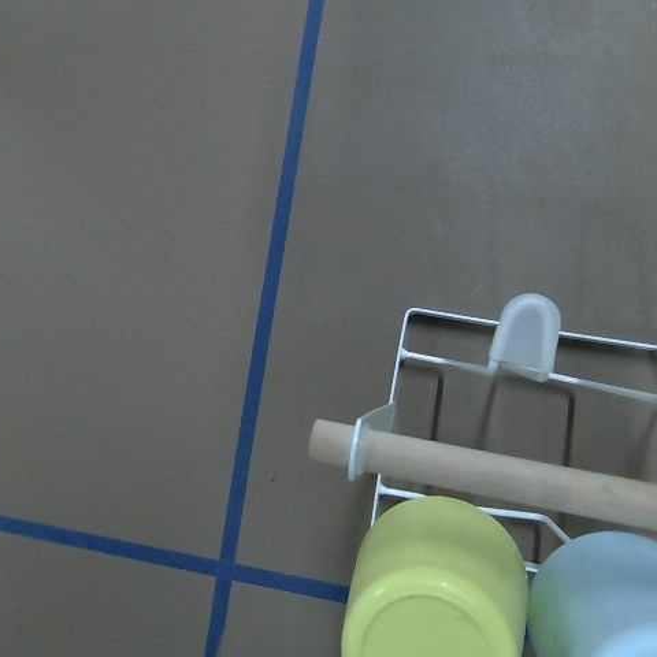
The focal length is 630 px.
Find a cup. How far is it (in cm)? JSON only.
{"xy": [440, 578], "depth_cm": 20.8}
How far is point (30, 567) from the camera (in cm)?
39.9
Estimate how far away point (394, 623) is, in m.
0.207
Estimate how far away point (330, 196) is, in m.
0.390
